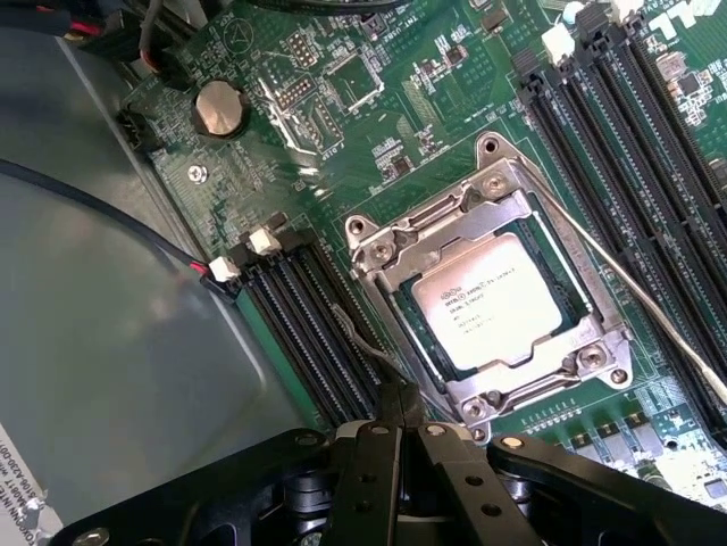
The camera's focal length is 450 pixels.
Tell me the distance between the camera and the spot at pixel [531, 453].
Looking through the camera, the spot at pixel [531, 453] is about 3.9in away.

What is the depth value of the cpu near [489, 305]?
The camera sees the cpu near [489, 305] at a depth of 6.3in.

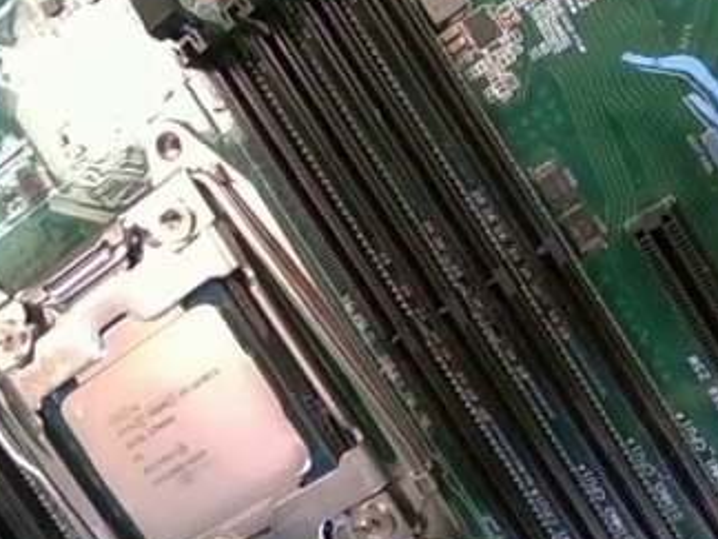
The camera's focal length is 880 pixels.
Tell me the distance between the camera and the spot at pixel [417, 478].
Looking through the camera, the spot at pixel [417, 478] is about 6.5in away.

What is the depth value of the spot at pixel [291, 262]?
The camera sees the spot at pixel [291, 262] at a depth of 6.5in.

